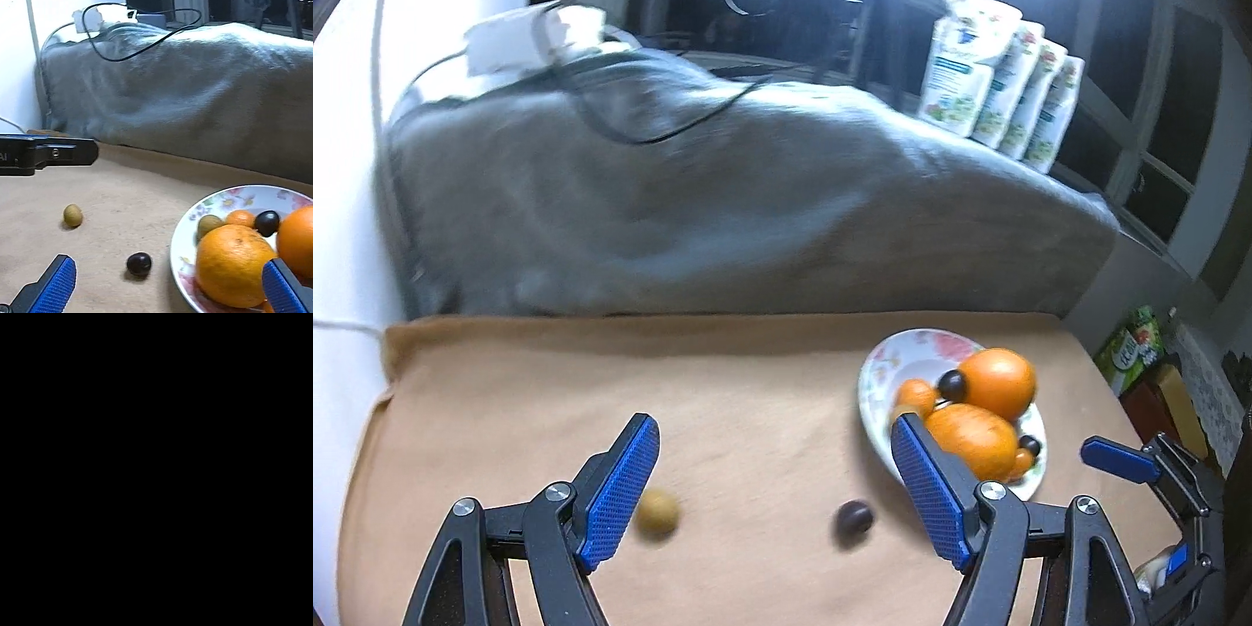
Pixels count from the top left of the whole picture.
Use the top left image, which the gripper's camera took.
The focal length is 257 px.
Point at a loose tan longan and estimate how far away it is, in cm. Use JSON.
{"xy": [73, 215], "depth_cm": 29.7}
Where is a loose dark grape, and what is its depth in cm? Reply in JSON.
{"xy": [139, 263], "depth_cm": 23.1}
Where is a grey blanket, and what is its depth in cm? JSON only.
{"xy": [248, 94], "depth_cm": 26.3}
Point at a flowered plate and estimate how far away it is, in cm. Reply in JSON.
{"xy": [179, 244], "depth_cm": 23.4}
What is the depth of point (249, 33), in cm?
24.6
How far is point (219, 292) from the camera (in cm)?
17.1
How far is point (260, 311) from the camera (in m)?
0.179
